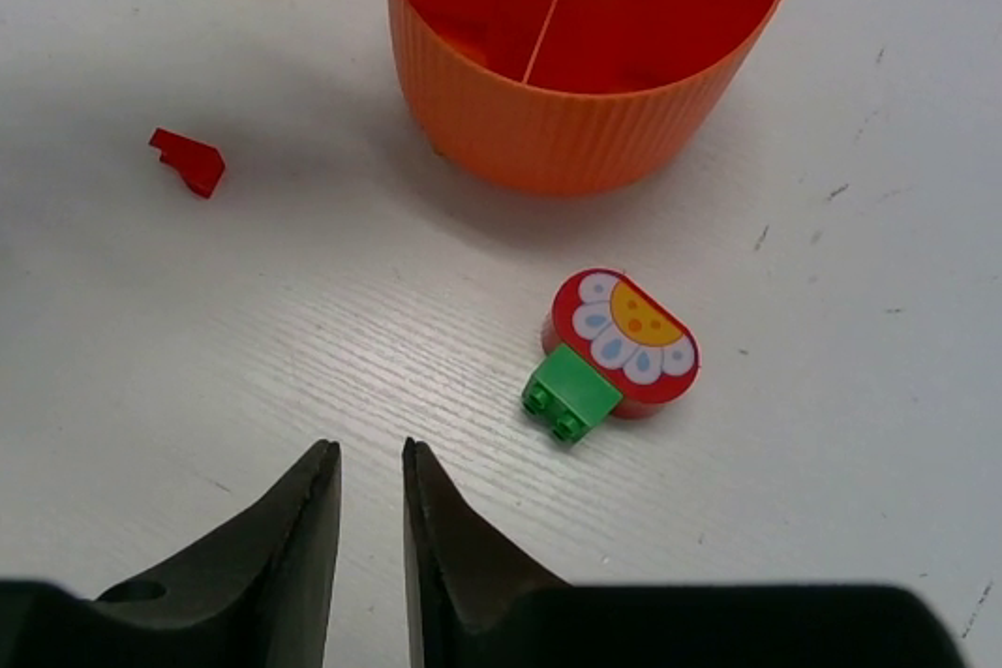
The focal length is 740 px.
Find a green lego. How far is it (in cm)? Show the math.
Pixel: (573, 394)
Opposite edges: (539, 368), (596, 425)
Apparent size = √((596 - 539)² + (425 - 368)²) = 81 px
Physical size ≈ 3.1 cm
Distance = focal length · physical size / apparent size = 740 · 3.1 / 81 = 28.3 cm
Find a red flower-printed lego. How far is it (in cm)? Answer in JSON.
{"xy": [623, 338], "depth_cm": 28.9}
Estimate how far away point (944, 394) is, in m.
0.311
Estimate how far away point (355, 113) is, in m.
0.356
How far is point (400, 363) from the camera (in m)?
0.323
